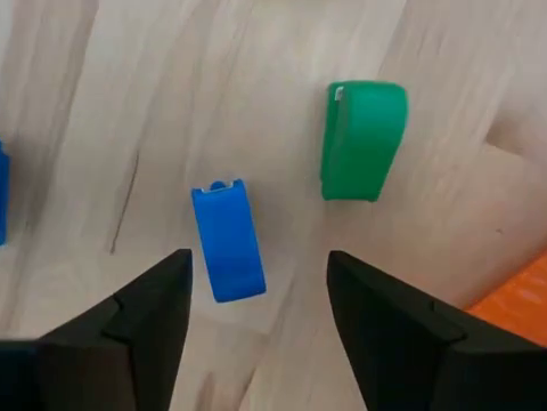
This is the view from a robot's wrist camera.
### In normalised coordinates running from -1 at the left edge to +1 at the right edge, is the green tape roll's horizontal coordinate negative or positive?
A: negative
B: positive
B

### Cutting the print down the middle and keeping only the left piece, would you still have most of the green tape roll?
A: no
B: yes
A

